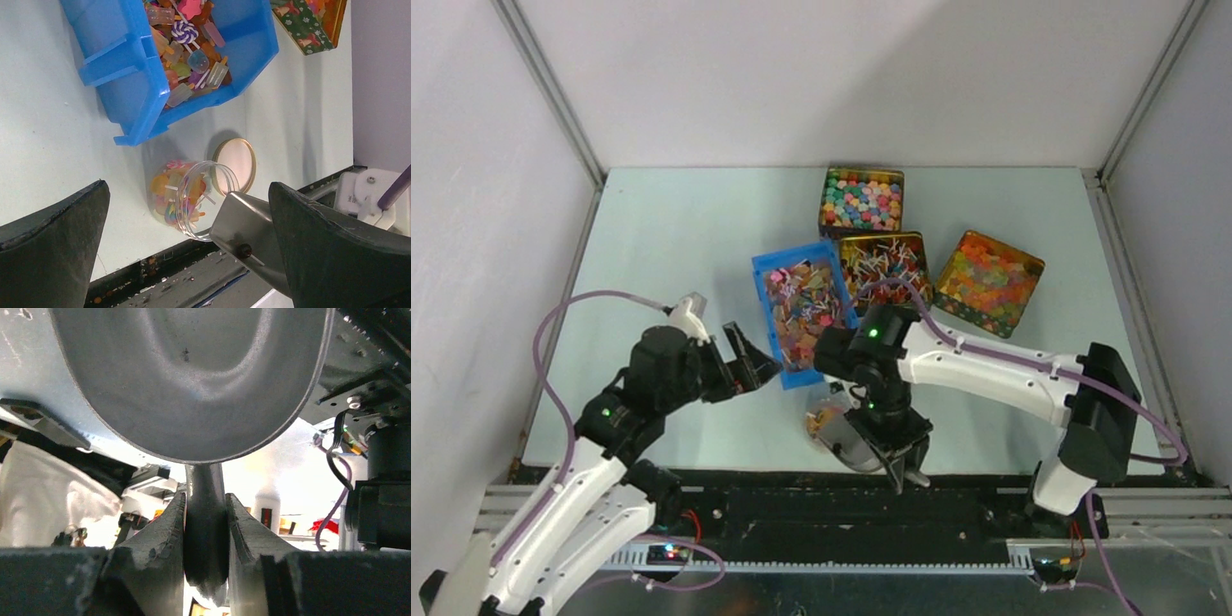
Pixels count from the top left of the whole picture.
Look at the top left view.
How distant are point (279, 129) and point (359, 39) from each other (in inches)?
18.26

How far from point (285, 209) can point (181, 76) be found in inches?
7.50

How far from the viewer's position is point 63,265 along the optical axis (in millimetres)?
94

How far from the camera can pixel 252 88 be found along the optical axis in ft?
1.393

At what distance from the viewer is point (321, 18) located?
53.6 cm

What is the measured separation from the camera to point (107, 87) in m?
0.236

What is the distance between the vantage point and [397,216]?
0.190 m

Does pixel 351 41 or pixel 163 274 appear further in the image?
pixel 351 41

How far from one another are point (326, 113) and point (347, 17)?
0.253 meters

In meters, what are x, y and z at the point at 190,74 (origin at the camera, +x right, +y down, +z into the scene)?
(-0.016, -0.081, 0.278)

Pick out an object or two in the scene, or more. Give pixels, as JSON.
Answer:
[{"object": "clear jar", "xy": [180, 198]}]

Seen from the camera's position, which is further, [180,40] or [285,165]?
[285,165]

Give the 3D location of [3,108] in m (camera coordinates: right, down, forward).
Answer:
(-0.159, -0.036, 0.207)

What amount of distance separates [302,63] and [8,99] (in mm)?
479

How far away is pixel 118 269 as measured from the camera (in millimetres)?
287

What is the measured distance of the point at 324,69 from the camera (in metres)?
0.592

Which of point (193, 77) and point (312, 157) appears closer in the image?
point (193, 77)

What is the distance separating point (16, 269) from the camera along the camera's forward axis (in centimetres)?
6.8
